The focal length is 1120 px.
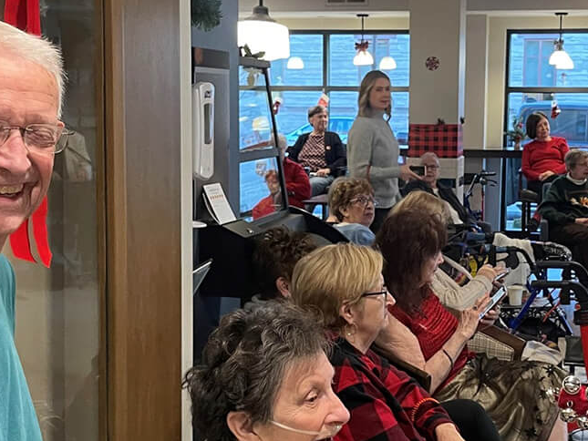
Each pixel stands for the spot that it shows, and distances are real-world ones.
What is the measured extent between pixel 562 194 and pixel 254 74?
10.4 ft

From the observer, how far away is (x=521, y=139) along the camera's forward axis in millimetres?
12722

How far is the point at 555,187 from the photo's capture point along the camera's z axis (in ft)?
26.3

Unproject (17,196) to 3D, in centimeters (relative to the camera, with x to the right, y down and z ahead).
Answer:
(-32, -3, 134)

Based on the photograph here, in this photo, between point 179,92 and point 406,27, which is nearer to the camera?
point 179,92

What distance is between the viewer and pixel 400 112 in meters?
14.9

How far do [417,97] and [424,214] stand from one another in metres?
7.30

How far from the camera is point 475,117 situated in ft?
41.6

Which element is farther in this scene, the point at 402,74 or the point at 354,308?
the point at 402,74

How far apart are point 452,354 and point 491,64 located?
1099 centimetres

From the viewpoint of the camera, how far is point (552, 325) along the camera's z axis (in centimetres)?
523

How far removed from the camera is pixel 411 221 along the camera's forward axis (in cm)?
354

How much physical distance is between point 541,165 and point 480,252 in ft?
11.8

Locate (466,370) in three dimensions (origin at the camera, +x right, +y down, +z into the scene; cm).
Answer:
(59, 51, 377)

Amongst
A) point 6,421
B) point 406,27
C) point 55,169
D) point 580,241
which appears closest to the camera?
point 6,421

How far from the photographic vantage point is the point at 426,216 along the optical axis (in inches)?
140

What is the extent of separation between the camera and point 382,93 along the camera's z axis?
22.3 ft

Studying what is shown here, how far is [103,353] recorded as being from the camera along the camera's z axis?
2.55m

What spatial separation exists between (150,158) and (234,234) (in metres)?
1.50

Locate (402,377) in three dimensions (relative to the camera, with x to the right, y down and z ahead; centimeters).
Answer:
(29, 42, 295)

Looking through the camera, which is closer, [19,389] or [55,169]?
[19,389]

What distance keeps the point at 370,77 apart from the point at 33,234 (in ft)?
15.9

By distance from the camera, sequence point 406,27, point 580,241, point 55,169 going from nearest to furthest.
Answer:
point 55,169 → point 580,241 → point 406,27
